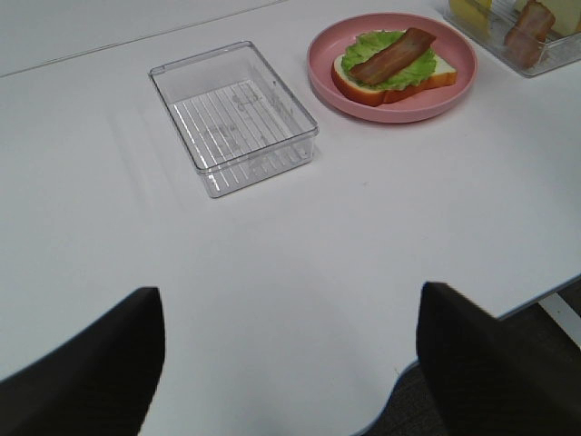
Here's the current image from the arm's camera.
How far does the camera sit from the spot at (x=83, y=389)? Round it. ~8 centimeters
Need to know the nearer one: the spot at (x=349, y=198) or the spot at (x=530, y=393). the spot at (x=530, y=393)
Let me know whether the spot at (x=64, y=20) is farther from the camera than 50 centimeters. yes
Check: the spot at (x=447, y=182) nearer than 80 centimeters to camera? yes
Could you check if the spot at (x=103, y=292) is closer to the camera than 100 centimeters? yes
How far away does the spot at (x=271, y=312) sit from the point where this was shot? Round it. ~38 centimeters
